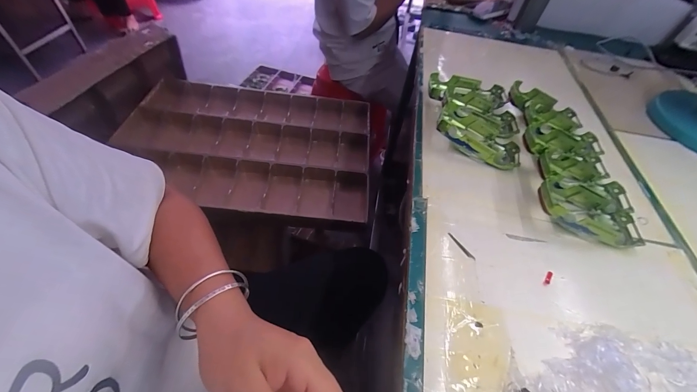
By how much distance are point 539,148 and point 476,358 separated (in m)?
0.284

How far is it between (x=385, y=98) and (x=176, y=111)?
2.274ft

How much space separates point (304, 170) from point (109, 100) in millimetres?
529

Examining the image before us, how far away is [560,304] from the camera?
1.004ft

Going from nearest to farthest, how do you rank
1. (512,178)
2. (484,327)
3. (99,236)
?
(99,236), (484,327), (512,178)

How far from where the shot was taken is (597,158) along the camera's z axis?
1.457 ft

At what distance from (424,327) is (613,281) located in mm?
225

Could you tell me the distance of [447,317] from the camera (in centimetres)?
29.0

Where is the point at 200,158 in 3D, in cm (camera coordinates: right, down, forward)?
(-35.7, -9.1, 71.4)

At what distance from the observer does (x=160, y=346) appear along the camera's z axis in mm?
271

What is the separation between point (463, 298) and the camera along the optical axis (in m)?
0.303

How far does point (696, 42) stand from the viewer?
0.683 meters

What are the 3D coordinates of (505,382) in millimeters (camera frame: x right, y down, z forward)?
(137, 163, 257)

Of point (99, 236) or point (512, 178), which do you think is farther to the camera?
point (512, 178)

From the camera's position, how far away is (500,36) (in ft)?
2.429

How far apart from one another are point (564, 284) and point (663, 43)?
32.40 inches

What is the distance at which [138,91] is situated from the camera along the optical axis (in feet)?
2.663

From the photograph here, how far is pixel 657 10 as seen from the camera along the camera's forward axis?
72.9 centimetres

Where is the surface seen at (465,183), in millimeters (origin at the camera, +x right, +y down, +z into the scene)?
(161, -18, 407)

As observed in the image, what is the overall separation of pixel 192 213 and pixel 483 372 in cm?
32.1

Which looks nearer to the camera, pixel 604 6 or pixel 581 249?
pixel 581 249

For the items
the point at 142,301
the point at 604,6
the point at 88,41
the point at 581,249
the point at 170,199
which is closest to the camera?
the point at 142,301
